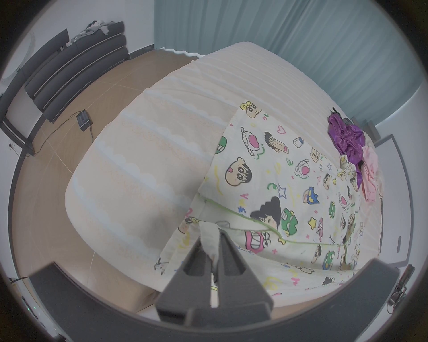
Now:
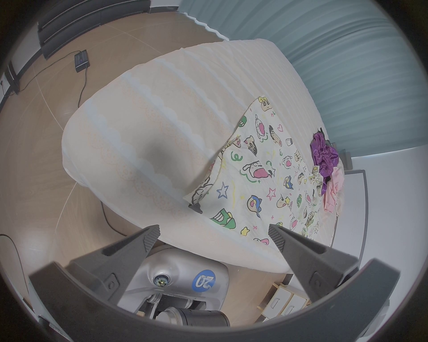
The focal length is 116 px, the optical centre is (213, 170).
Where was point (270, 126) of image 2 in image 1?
[266, 133]
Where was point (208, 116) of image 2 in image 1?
[175, 156]
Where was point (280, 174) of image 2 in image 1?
[296, 189]
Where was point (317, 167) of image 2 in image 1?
[345, 156]
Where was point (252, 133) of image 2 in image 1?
[239, 153]
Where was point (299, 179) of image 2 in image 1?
[325, 184]
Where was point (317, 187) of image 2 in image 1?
[352, 180]
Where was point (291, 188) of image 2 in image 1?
[316, 201]
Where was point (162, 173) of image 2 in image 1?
[134, 233]
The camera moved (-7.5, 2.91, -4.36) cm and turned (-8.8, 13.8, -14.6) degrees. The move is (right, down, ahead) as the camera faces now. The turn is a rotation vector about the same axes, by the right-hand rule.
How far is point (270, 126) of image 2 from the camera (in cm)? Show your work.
Same point in image 1: (266, 133)
Lens distortion: too large to triangulate
Estimated depth ≈ 28.1 cm
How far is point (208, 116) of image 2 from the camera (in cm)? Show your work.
Same point in image 1: (175, 156)
Lens distortion: small
Corrected for the turn = (175, 156) rotated by (8.8, -13.8, 14.6) degrees = (147, 120)
Shift in x = 147 - 208 = -61 px
Pixels from centre = 147 - 213 = -66 px
Depth = (focal length · move right - pixels from centre · move ahead) / shift = (116 · (-7.5) - (-66) · (-4.36)) / (-61) = (-870 - 287.76) / (-61) = -1157.76 / (-61) = 19.0 cm
